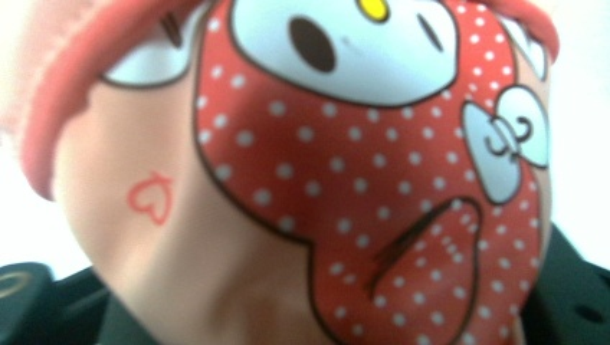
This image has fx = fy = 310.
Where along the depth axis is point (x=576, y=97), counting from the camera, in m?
0.118 m.
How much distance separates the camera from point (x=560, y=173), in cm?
11.5 cm.
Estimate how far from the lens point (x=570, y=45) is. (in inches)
4.7 in.
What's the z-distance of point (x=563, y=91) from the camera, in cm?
11.8 cm.
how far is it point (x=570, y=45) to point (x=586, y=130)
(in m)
0.034 m.
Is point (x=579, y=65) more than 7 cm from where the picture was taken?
Yep.
